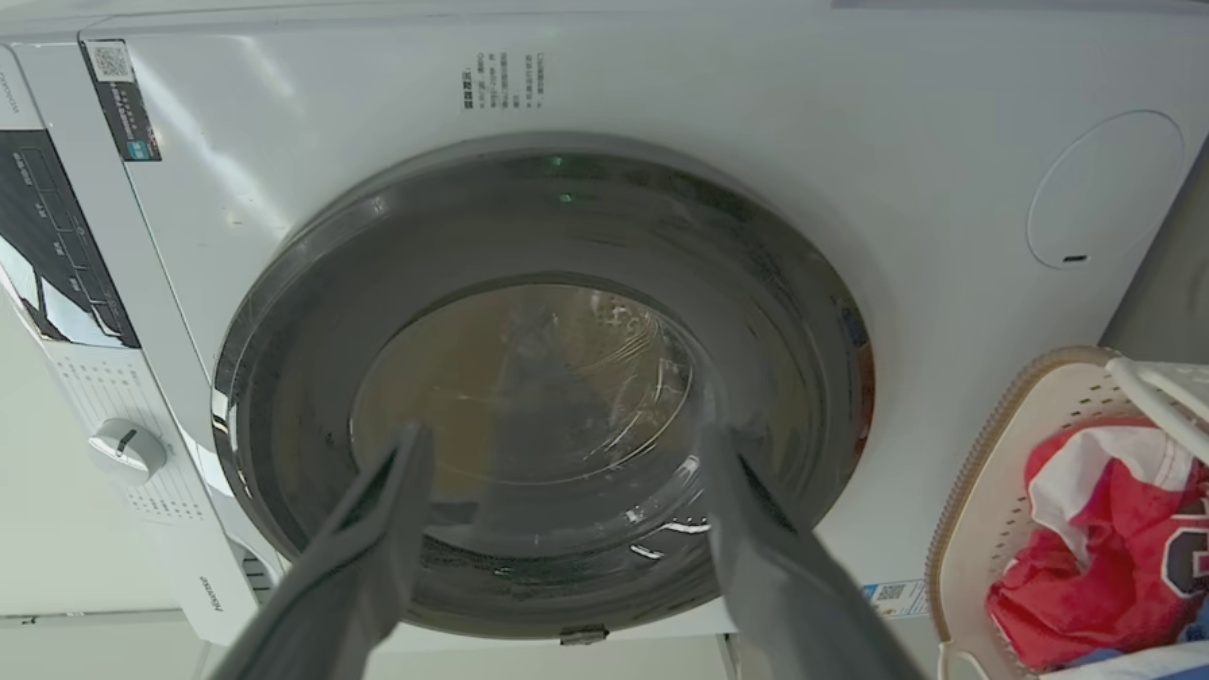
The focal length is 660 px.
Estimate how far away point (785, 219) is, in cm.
43.2
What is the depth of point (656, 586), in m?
0.64
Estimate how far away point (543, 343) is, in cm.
53.7
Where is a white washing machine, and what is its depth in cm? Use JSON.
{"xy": [563, 201], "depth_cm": 37.6}
